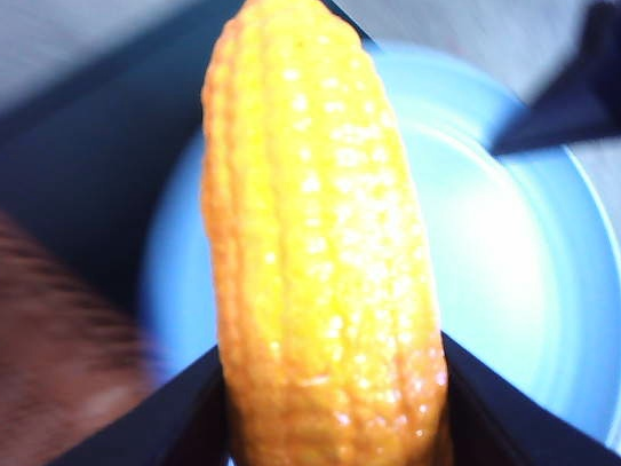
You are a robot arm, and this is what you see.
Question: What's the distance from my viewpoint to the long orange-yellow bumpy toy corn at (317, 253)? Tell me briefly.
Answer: The camera is 3.5 inches from the long orange-yellow bumpy toy corn at (317, 253).

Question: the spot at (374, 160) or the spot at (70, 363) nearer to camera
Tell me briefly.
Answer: I'd say the spot at (374, 160).

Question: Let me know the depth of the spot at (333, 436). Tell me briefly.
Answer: Approximately 3.4 inches.

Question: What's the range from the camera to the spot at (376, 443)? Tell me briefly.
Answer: Approximately 3.3 inches.

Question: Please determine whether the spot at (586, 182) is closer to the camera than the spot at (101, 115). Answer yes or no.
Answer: Yes.

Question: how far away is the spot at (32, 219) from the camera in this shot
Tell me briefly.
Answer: It's 11.2 inches away.

